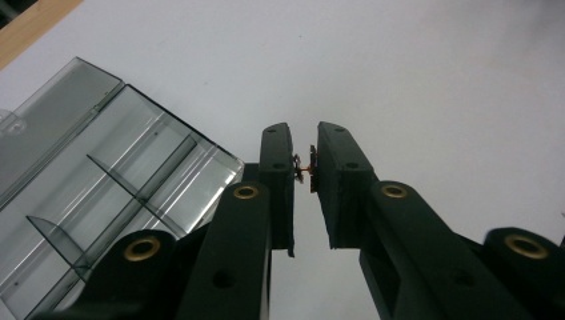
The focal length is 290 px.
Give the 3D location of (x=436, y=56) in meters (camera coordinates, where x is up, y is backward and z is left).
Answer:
(0.092, -0.254, -0.136)

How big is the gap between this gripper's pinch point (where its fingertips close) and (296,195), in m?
0.11

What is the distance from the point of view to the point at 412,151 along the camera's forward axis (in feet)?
0.73

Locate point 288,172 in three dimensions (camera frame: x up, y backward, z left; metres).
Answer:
(-0.004, -0.085, -0.002)

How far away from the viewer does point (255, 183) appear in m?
0.08

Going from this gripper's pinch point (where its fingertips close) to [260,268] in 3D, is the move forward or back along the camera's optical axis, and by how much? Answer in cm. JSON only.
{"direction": "back", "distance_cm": 5.7}

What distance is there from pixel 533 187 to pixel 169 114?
0.874ft

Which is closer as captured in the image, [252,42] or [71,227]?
[71,227]

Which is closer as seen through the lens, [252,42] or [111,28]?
[252,42]

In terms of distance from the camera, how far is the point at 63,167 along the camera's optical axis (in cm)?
24.6

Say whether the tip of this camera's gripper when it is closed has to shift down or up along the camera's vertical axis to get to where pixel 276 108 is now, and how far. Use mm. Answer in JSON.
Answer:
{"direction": "up", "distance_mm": 47}

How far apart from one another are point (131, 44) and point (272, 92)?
17.2 cm

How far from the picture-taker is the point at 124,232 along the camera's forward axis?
0.22 m

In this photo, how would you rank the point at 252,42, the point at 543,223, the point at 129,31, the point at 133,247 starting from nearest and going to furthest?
1. the point at 133,247
2. the point at 543,223
3. the point at 252,42
4. the point at 129,31

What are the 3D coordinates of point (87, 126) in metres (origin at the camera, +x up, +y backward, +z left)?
(0.026, -0.215, 0.146)

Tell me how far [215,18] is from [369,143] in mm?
213

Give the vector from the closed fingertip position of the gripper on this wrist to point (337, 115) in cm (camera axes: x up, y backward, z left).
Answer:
(4.0, -13.2, -3.6)

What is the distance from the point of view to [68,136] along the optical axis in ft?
0.69

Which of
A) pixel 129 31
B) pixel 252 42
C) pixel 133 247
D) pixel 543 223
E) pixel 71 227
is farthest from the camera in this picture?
pixel 129 31

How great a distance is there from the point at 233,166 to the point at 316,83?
4.10 inches

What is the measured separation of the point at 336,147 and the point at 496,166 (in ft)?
0.60

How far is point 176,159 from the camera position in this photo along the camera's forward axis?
0.24 meters

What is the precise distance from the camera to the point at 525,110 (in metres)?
0.23

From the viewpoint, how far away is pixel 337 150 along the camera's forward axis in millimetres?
93

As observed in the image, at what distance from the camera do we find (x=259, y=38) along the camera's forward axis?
0.29 metres

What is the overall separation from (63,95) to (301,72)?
0.785 feet

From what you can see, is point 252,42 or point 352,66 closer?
point 352,66
